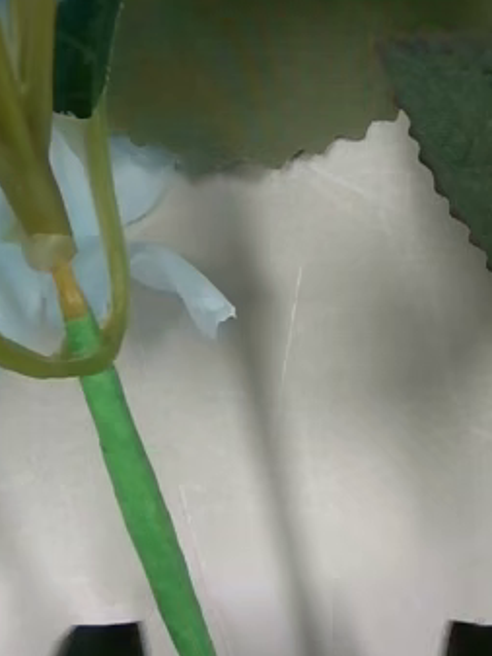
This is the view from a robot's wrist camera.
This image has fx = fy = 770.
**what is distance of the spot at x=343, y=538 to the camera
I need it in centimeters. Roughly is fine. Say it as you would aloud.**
Twelve centimetres.

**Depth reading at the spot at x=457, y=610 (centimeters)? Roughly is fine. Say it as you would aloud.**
Thirteen centimetres.

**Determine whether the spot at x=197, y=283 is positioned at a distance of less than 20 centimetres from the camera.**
Yes.

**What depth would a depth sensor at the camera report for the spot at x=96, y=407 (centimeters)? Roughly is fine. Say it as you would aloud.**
Twelve centimetres.

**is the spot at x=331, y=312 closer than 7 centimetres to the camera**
No.

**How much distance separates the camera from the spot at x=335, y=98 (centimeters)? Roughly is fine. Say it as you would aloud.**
Twelve centimetres.

